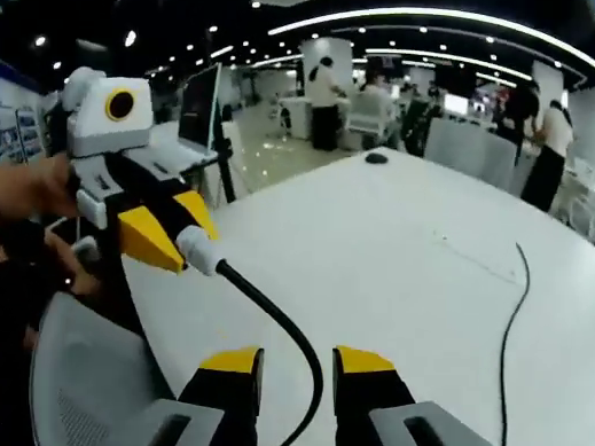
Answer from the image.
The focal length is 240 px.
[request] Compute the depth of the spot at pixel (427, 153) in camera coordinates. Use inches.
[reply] 41.2 inches
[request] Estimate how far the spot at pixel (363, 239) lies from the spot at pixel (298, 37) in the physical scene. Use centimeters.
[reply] 654.1 centimeters
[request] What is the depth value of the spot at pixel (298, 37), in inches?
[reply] 193.7 inches
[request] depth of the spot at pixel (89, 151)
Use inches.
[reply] 5.1 inches
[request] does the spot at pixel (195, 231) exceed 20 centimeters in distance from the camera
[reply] no
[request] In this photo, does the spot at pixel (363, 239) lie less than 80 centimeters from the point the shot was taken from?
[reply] yes
